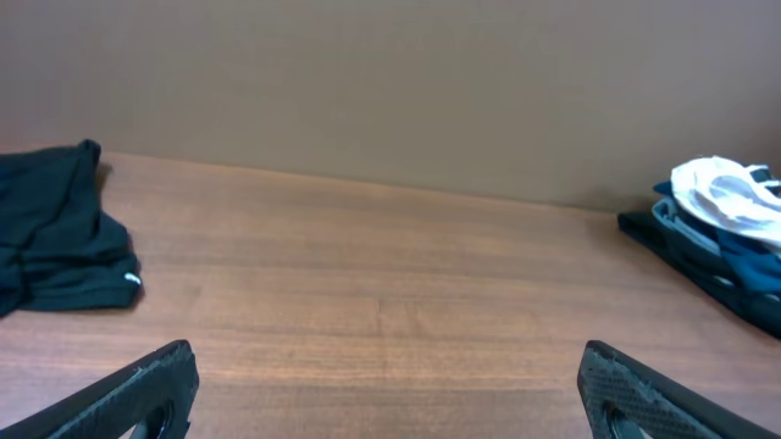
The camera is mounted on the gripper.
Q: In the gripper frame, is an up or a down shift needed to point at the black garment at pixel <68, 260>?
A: down
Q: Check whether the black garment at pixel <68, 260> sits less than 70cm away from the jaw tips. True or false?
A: true
